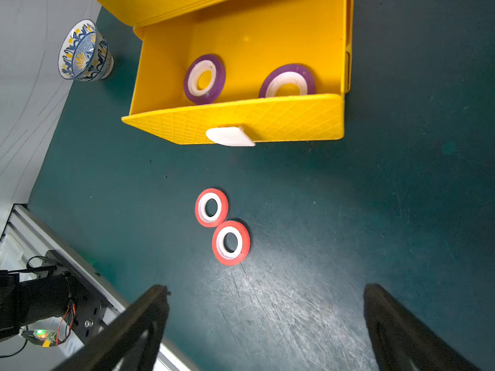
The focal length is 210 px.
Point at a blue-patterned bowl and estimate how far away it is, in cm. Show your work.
Location: (84, 41)
Endpoints: (84, 81), (90, 20)
Size in pixels = sqrt((90 - 84)^2 + (81 - 20)^2) = 61 px
Real size ≈ 12.0 cm
Depth = focal length * real size / size in pixels = 210 * 12.0 / 61 = 41.3 cm
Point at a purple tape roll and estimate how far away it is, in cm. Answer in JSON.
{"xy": [208, 62], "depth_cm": 23.1}
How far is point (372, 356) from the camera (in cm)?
20.9
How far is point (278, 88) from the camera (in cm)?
19.9
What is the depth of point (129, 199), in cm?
36.9
